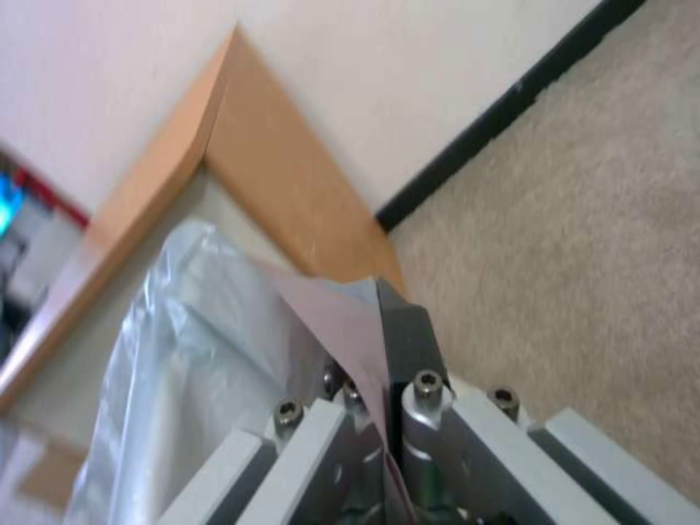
closer to viewer point column 206, row 178 vs point column 612, row 204	point column 206, row 178
point column 114, row 94 → point column 206, row 178 length	43 centimeters
point column 556, row 240 camera depth	58 centimeters
closer to camera (point column 90, row 376 vs point column 86, row 179)	point column 90, row 376
estimated depth of point column 537, row 324	54 centimeters
